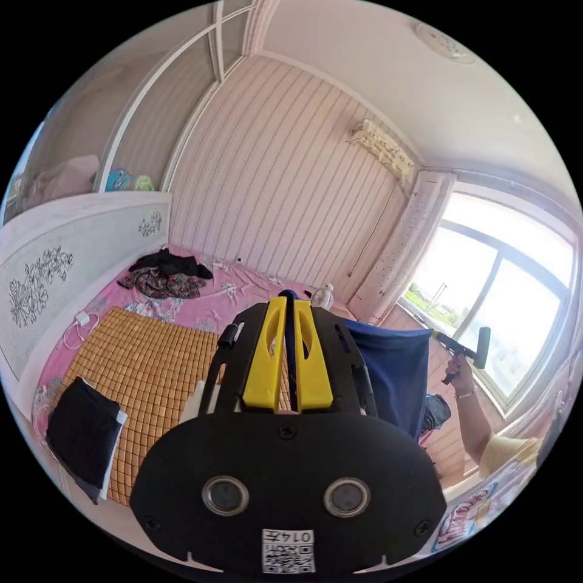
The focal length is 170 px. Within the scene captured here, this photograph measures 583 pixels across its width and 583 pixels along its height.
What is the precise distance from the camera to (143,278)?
825 millimetres

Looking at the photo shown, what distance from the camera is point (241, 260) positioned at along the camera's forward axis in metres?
1.85

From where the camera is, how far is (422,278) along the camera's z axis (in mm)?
1865

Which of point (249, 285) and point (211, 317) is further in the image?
point (249, 285)

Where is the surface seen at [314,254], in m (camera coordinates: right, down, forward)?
(0.250, -0.535, 2.060)

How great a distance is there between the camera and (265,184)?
59.48 inches

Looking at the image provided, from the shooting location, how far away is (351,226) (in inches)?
78.53

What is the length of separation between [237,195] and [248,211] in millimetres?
196

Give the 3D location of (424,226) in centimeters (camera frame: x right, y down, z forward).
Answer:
(165.2, -90.1, 169.5)

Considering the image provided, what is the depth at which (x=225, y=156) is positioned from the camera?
49.17 inches

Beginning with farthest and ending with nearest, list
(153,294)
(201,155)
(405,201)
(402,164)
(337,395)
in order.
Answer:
(405,201), (402,164), (201,155), (153,294), (337,395)

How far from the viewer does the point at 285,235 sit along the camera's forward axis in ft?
6.07

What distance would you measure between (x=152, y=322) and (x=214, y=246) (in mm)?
1212

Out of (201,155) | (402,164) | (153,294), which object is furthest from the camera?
(402,164)

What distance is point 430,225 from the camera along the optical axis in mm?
1597

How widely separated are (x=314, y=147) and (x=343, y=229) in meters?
1.02

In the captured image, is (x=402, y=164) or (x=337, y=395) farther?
(x=402, y=164)

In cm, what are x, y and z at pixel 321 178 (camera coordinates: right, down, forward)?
(29.7, -130.8, 160.9)

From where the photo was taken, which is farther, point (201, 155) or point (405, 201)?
point (405, 201)

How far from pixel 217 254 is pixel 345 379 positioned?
194.5cm

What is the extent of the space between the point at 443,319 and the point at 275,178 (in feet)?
7.95

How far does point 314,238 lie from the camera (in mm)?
1960

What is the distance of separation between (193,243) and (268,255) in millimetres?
846
